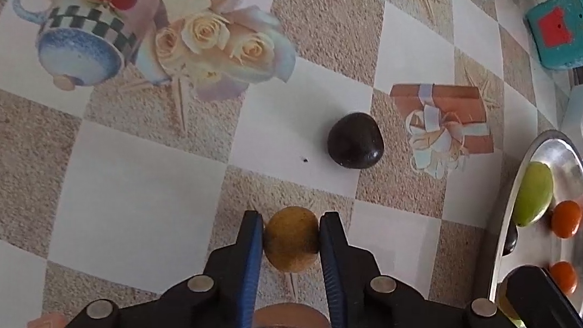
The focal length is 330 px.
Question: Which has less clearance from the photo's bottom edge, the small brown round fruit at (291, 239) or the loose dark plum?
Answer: The small brown round fruit

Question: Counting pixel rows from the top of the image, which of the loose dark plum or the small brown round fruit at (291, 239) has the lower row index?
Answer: The loose dark plum

